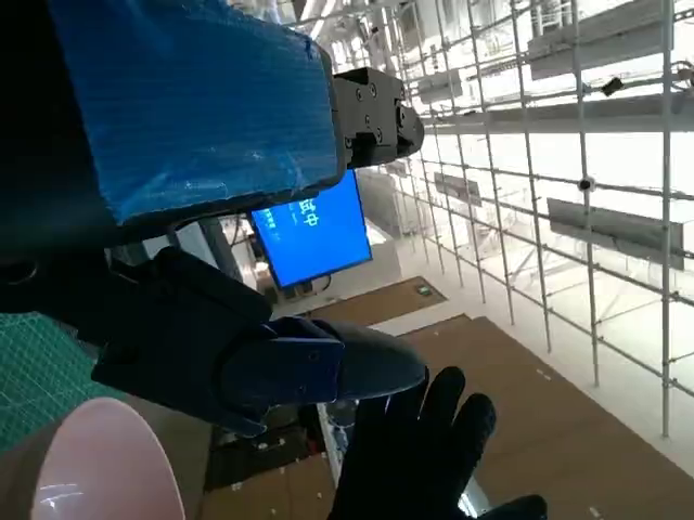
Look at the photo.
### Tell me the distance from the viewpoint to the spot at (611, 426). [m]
Looks like 2.361 m.

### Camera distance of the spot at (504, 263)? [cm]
I'd say 384.9 cm.

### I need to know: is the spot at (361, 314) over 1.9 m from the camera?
Yep

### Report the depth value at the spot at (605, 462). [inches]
85.2 in or so.

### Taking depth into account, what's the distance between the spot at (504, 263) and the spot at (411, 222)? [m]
Somewhere around 1.541 m.

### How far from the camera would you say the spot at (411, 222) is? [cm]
It's 515.8 cm away.

